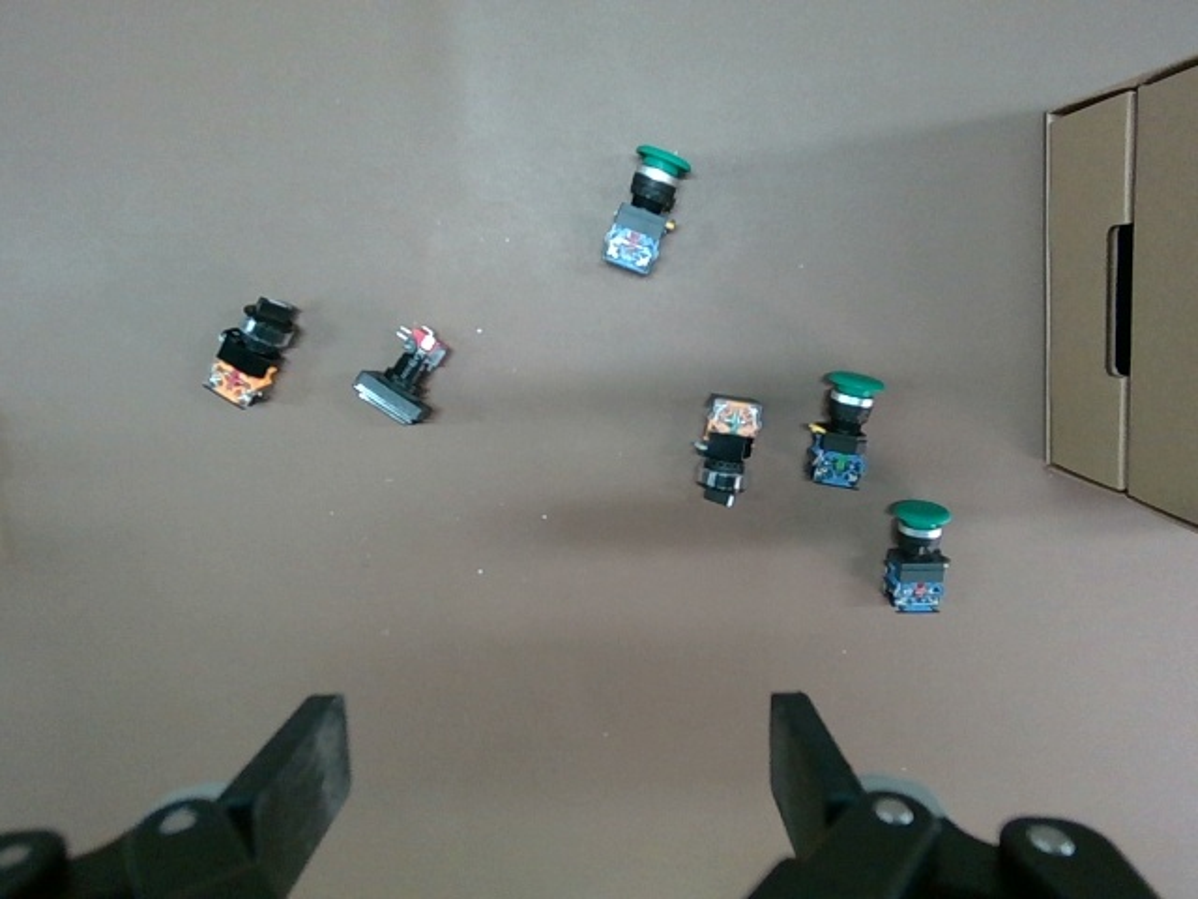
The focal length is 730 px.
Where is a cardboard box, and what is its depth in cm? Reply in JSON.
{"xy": [1120, 178], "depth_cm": 41.0}
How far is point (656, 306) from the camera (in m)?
0.509
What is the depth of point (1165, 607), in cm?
54.6
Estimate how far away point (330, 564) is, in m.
0.562
